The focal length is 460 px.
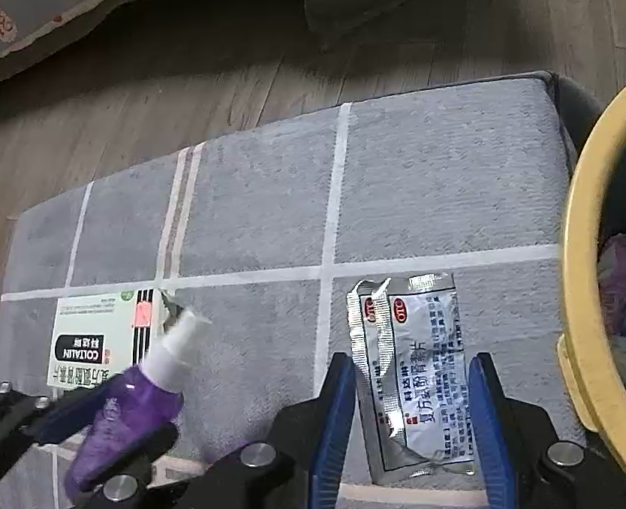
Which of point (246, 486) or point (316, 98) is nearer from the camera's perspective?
point (246, 486)

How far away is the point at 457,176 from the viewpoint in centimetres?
23.4

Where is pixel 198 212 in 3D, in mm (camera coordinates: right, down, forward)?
(-80, -28, 312)

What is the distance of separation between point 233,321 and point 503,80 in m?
0.214

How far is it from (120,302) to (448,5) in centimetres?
57.2

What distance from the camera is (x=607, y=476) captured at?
60 millimetres

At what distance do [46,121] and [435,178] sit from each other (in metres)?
1.084

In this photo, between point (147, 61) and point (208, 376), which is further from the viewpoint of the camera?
point (147, 61)

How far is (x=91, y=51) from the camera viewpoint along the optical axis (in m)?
0.997

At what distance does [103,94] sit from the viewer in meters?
0.879

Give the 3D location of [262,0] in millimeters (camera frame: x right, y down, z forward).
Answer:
(-112, -458, 752)

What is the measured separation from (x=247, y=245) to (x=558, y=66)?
0.444 meters

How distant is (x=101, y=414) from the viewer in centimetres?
19.1

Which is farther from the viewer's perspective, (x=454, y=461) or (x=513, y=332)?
(x=513, y=332)

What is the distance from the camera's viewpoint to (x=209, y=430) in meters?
0.258

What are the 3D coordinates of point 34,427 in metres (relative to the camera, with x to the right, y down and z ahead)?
(-0.138, 0.079, 0.181)

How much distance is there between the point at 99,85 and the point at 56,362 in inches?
31.27

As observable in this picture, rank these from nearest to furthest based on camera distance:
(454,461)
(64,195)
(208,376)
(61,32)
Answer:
(454,461)
(208,376)
(64,195)
(61,32)

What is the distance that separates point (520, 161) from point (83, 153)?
0.854m

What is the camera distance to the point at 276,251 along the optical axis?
273 mm

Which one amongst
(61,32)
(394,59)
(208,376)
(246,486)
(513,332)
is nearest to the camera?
(246,486)

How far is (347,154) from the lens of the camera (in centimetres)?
27.1

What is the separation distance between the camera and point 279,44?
682 mm
